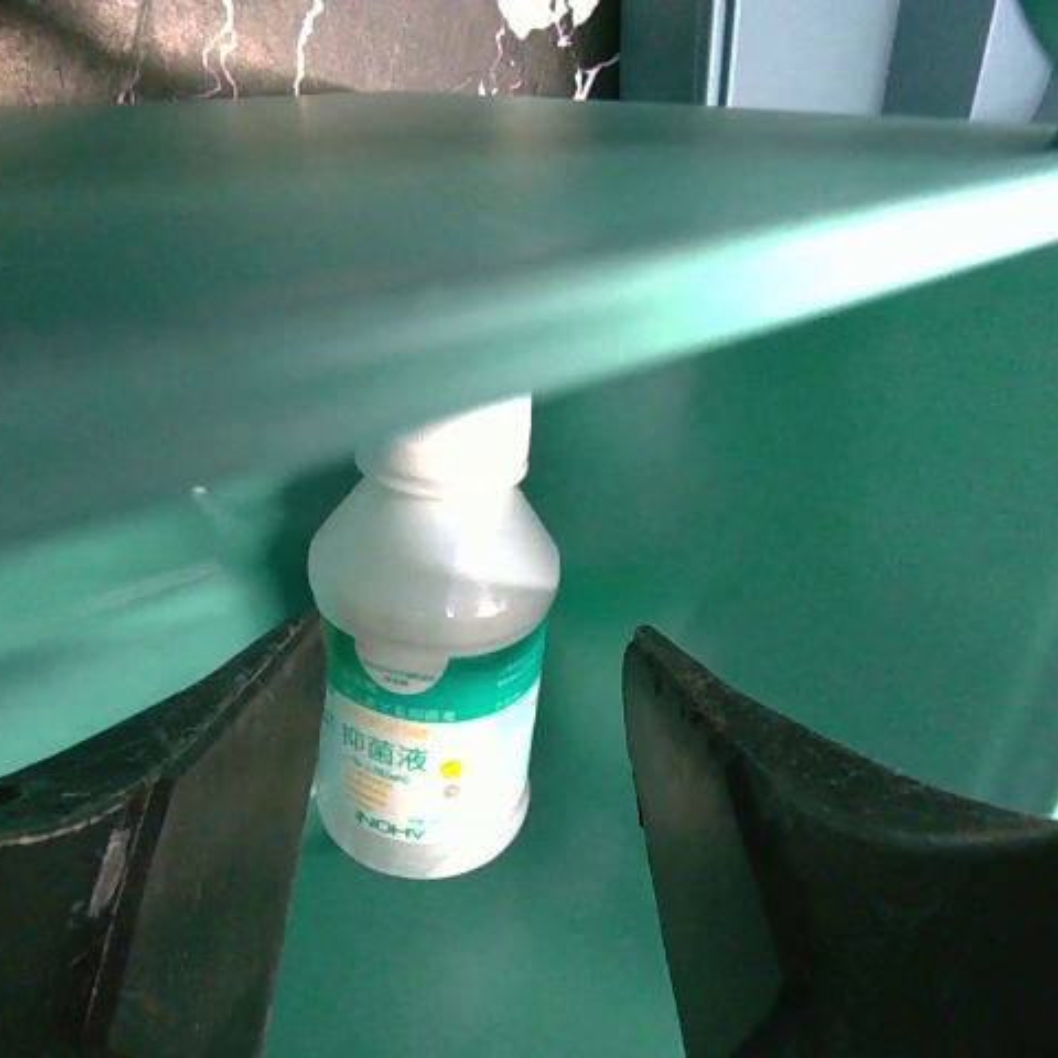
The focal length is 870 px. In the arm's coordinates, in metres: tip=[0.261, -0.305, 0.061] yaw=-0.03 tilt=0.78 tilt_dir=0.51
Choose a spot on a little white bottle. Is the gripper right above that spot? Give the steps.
Little white bottle: at (433, 706)
Where the gripper would land: (469, 645)
Gap right in the image ≈ -0.008 m
Gap up in the image ≈ -0.010 m
Image right, in the arm's axes = (cos(yaw), sin(yaw)) = (cos(-0.03), sin(-0.03)) = (1.000, -0.030)
Image up, in the arm's axes = (-sin(yaw), cos(yaw)) = (0.030, 1.000)
Move = gap right × image right + gap up × image up = -0.008 × (1.000, -0.030) + (-0.010) × (0.030, 1.000) = (-0.008, -0.010) m
New position = tip + move = (0.261, -0.305) + (-0.008, -0.010) = (0.253, -0.315) m
Length of the move = √((-0.008)² + (-0.010)²) = 0.013 m
Lined up (within 0.02 m)? 0.013 < 0.02, so yes
